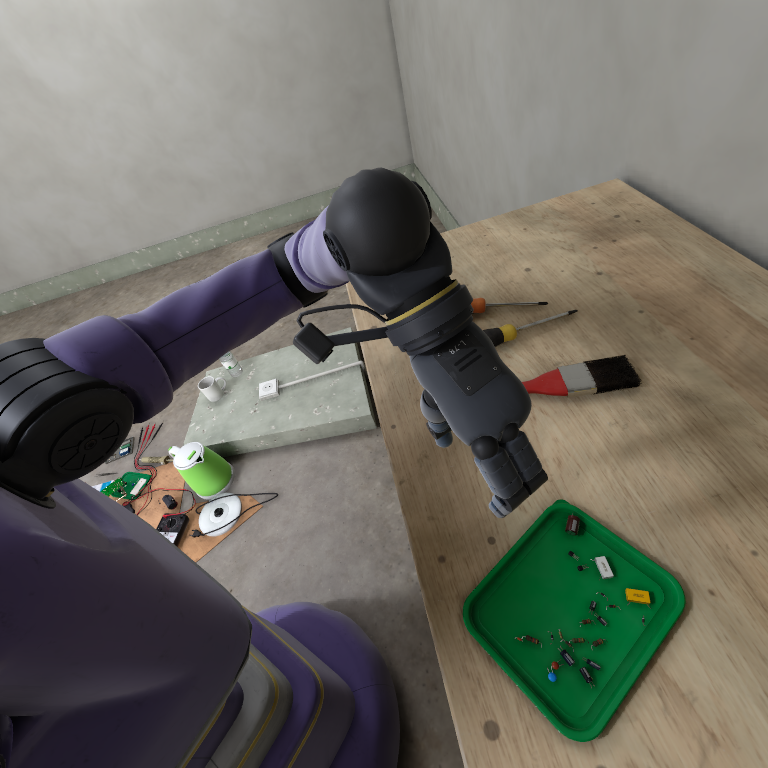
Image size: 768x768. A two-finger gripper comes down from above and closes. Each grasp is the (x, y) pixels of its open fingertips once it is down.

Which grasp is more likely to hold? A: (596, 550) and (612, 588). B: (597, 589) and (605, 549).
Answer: A

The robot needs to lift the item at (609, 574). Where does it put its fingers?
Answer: [[595, 548], [610, 591]]

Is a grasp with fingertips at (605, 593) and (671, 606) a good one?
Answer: No

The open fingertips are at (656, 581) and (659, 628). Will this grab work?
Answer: No

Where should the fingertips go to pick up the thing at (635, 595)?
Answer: [[634, 576], [638, 623]]

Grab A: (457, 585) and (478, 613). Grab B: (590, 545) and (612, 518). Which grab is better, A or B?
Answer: B

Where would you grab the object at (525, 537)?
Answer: [[621, 650], [655, 681]]

